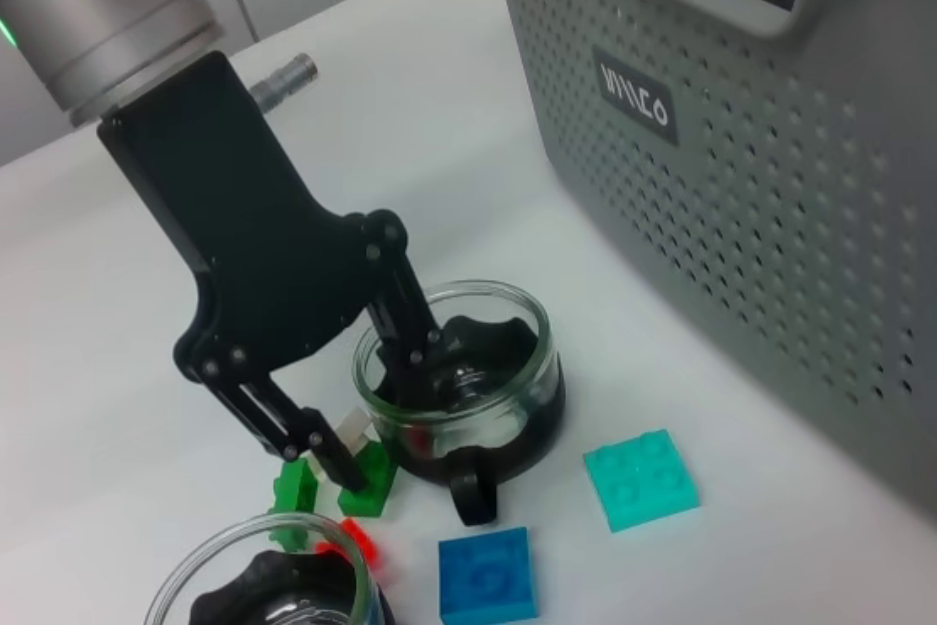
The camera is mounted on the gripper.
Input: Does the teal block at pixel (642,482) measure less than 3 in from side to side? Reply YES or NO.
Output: YES
